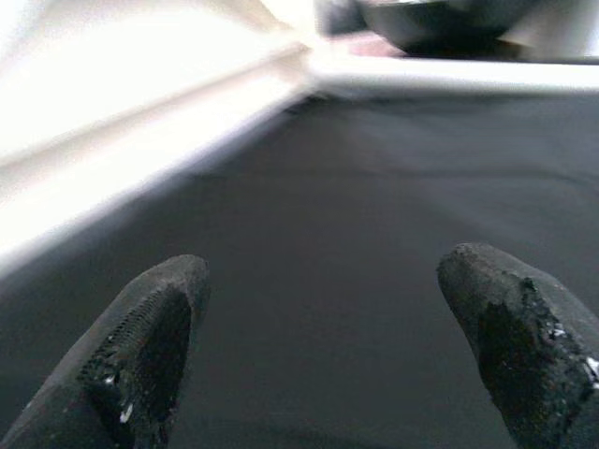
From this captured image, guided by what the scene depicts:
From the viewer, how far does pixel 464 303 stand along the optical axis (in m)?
0.09

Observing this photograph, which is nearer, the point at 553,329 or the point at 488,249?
the point at 553,329

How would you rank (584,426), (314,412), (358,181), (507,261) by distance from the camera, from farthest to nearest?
(358,181) > (314,412) > (507,261) > (584,426)

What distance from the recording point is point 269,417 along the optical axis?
0.16m

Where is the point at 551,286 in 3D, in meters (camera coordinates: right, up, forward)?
(0.047, -0.012, 0.070)

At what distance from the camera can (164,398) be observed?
0.07 metres

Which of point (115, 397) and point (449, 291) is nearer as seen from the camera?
point (115, 397)

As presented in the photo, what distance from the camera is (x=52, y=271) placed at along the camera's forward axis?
0.25m

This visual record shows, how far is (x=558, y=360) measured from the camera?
0.200ft

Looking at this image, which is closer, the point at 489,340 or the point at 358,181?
the point at 489,340

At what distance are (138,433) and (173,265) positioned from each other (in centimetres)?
3.5

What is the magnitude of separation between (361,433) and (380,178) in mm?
228

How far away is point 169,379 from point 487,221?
0.25 meters

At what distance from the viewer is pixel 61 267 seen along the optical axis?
255mm

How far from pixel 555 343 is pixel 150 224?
0.925ft

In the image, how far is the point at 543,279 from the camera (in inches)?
2.81

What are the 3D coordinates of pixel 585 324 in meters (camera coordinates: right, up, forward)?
(0.047, -0.017, 0.062)

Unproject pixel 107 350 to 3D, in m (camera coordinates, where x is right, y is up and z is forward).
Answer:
(-0.031, -0.021, 0.062)

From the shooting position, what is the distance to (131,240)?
27.7cm

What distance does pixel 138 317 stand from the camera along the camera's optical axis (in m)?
0.07

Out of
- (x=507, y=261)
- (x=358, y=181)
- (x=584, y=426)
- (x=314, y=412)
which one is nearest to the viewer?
(x=584, y=426)

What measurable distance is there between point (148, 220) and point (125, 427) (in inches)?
10.09

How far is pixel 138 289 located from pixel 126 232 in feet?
0.76
